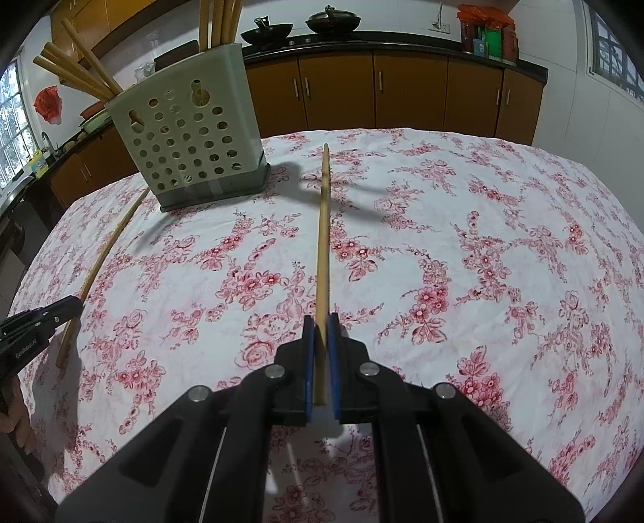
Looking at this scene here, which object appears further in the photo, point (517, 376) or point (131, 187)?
point (131, 187)

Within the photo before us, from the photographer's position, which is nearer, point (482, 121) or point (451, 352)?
point (451, 352)

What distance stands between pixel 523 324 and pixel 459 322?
0.159 feet

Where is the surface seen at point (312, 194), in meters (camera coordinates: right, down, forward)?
(-0.007, -0.060, 0.214)

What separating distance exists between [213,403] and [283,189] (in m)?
0.198

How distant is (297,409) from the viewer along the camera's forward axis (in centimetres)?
6.3

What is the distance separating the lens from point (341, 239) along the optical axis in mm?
174

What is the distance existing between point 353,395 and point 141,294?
0.181 meters

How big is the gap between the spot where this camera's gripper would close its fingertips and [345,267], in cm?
4.7

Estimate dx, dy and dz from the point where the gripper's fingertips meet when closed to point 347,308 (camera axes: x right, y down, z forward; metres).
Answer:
(0.014, -0.010, 0.009)

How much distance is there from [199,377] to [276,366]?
7.3cm

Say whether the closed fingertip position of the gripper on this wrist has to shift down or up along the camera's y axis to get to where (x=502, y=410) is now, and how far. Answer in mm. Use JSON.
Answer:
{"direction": "down", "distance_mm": 40}

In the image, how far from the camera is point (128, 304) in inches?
6.09

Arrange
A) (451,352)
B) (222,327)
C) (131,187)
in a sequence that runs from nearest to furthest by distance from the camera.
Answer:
(451,352) < (222,327) < (131,187)

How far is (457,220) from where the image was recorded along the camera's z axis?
6.96 inches

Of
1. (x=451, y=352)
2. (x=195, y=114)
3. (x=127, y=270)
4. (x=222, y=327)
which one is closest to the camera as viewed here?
(x=451, y=352)

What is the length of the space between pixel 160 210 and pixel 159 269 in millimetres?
102

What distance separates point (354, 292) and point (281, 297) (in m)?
0.044

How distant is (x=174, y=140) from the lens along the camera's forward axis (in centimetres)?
17.6

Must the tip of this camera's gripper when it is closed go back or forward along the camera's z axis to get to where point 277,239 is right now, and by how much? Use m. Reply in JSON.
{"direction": "forward", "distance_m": 0.052}

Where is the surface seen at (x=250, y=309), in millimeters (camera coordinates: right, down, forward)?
(-42, 29, 144)

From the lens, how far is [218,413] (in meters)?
0.061

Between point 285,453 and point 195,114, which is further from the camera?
point 195,114

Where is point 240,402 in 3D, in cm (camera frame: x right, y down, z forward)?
(-2.3, 4.1, 6.1)

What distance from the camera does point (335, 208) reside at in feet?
0.649

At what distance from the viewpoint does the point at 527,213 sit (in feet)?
0.576

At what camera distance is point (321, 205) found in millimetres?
200
